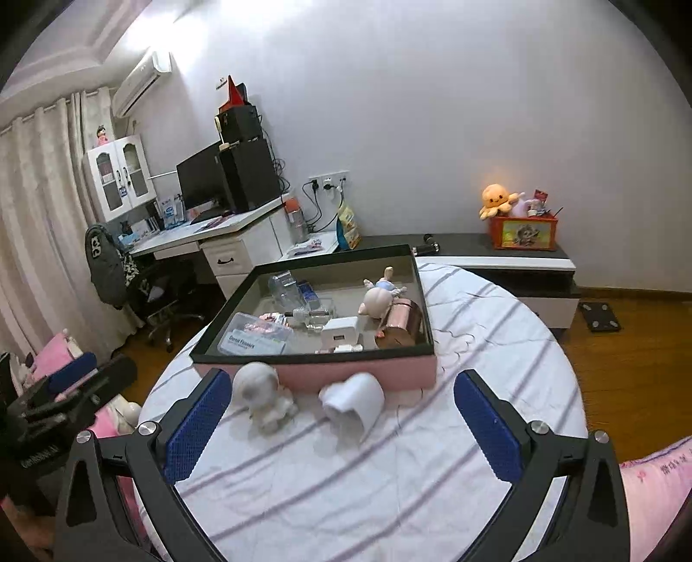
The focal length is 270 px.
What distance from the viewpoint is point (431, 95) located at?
956 mm

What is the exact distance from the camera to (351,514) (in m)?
0.16

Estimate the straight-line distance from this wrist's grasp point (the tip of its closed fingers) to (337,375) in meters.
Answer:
0.13

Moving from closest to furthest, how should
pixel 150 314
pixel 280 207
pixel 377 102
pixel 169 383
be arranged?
pixel 169 383 → pixel 377 102 → pixel 280 207 → pixel 150 314

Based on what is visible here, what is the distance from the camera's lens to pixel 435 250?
3.733ft

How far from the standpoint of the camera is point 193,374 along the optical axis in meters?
0.33

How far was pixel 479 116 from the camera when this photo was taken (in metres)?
0.93

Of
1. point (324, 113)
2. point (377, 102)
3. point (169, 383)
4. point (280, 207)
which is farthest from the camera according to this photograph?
point (280, 207)

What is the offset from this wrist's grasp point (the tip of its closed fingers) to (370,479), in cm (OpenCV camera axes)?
(2.4, 11.4, 5.2)

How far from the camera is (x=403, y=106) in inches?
40.85

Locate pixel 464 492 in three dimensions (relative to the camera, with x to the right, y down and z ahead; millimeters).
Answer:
(96, 152, 148)

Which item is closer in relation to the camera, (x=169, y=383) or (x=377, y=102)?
(x=169, y=383)

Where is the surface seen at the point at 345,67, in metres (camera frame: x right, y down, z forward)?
(0.026, -1.173, 0.990)

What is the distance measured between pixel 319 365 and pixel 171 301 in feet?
5.99

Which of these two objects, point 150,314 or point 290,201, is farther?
point 150,314

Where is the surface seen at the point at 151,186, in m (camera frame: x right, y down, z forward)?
(-1.753, -1.018, 1.860)

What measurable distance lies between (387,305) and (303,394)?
151mm

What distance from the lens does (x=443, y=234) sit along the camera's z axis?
131.0 centimetres

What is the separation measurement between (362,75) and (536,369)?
4.673ft

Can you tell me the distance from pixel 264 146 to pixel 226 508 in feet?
5.05

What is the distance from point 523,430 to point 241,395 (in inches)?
8.97

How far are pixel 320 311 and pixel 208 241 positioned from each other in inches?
43.28

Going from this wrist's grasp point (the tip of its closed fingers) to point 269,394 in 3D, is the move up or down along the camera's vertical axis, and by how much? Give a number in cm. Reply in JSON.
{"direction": "down", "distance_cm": 5.7}

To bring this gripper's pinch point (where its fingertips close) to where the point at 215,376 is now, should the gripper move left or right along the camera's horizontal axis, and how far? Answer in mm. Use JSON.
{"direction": "left", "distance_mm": 52}

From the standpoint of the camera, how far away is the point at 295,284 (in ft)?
1.36

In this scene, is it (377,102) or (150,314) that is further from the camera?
(150,314)

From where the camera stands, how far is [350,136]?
1.22 metres
